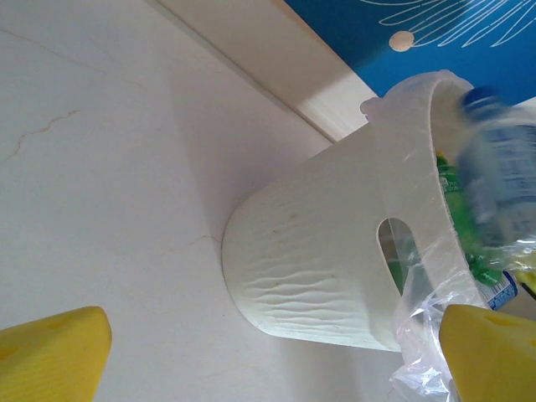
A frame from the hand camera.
my fingertips and the cream-white bin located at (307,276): how far apart? Roughly is fine. Answer in a sentence. Answer: The gap between the jaw tips and the cream-white bin is about 23 centimetres.
